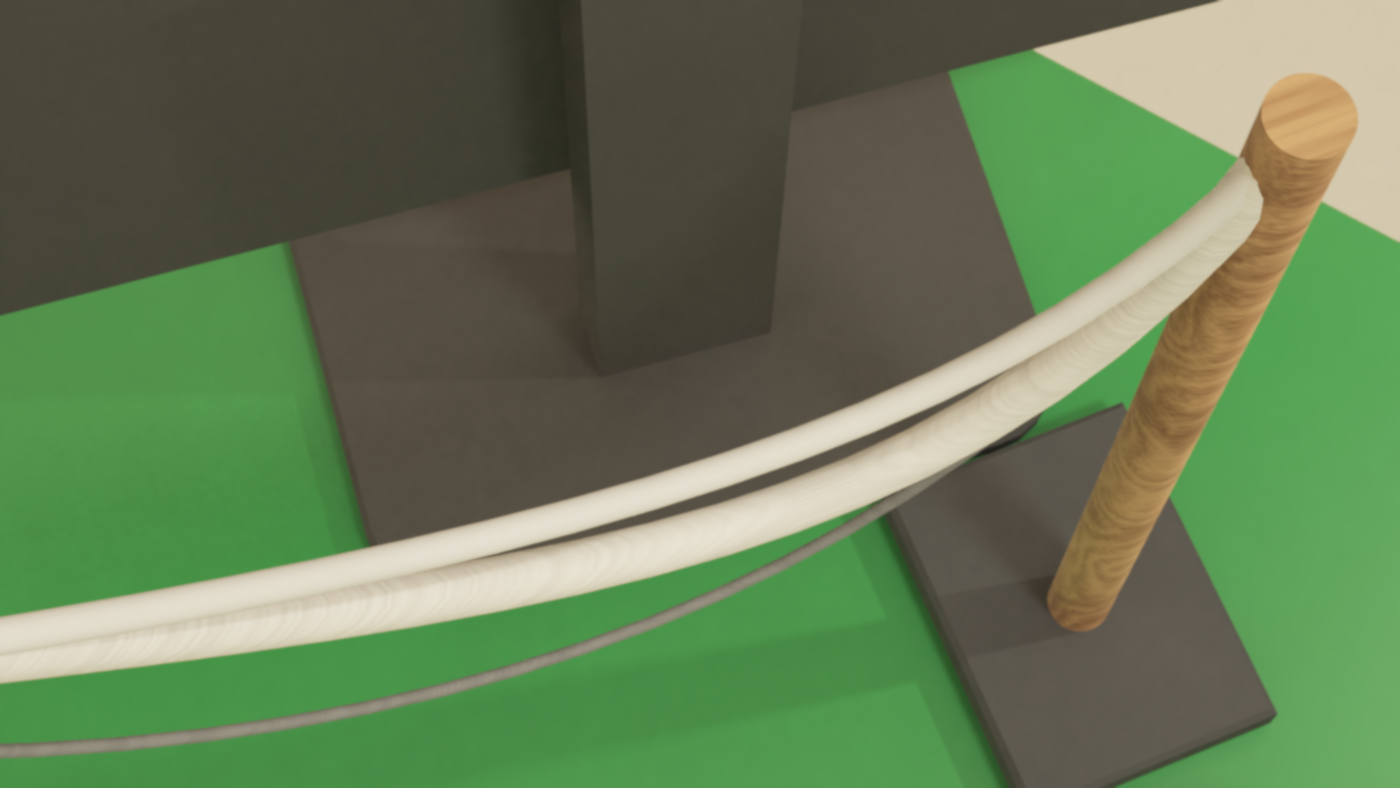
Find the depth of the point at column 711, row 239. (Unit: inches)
around 31.8 inches
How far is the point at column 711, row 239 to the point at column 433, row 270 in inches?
around 4.9 inches
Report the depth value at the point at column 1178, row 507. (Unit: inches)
around 34.6 inches
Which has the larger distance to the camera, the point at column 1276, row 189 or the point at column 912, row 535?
the point at column 912, row 535
